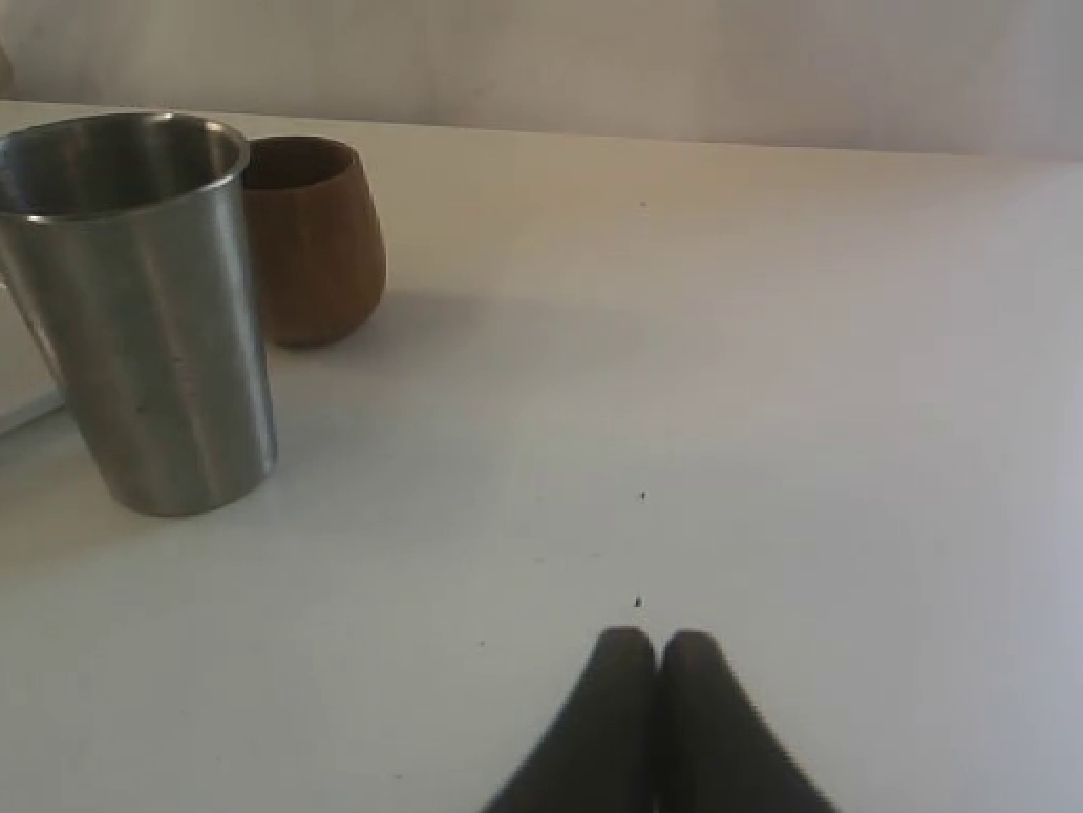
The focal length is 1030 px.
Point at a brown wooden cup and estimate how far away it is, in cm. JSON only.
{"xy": [315, 238], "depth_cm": 42.4}
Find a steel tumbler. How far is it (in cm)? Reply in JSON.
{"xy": [139, 316], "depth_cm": 31.3}
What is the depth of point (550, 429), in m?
0.415
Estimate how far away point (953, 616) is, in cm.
33.4
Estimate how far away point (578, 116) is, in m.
0.700
